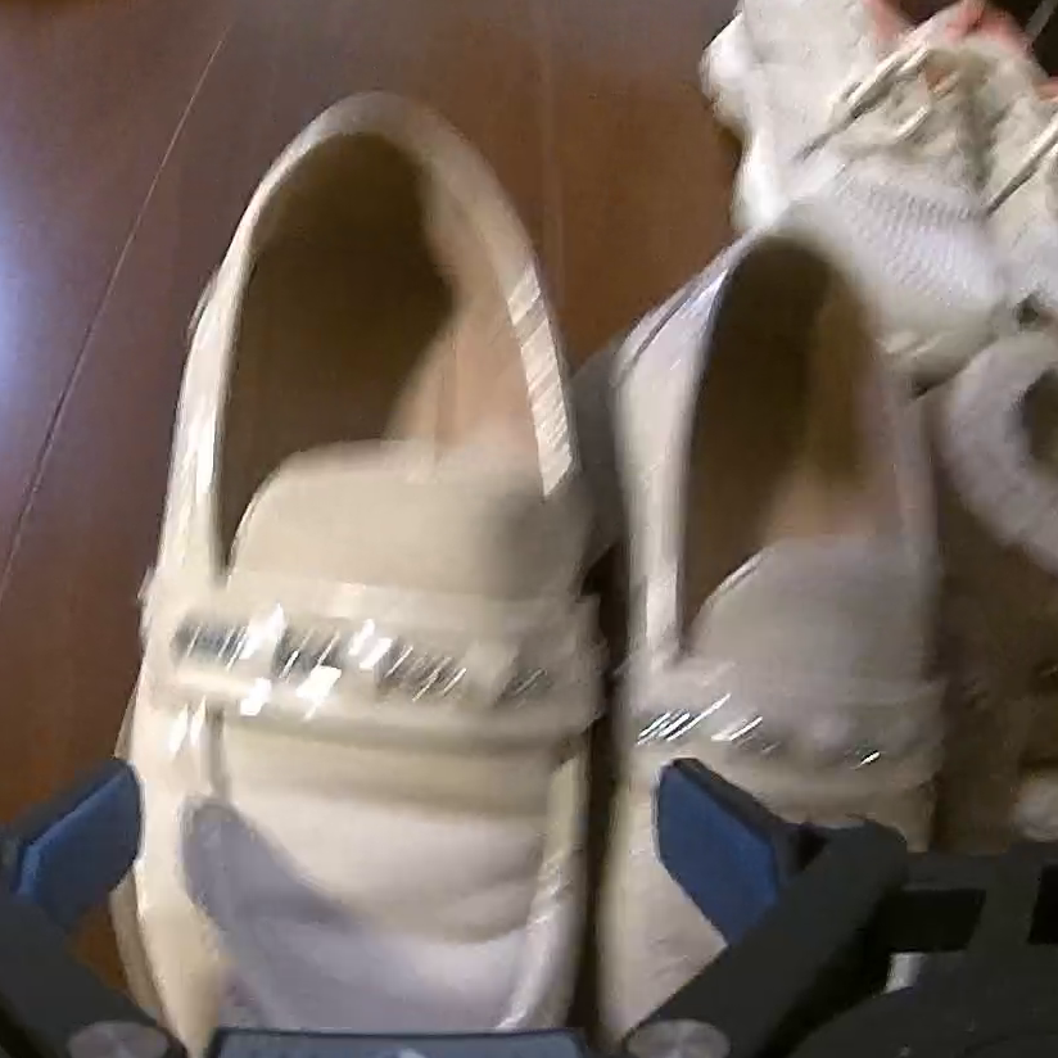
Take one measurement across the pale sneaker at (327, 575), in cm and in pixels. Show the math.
Real span: about 8.2 cm
Edges: (155, 565), (579, 590)
Apparent span = sqrt((579 - 155)^2 + (590 - 565)^2) = 425 px
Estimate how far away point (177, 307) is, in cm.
28.0
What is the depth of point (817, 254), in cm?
22.0
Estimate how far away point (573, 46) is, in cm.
41.7
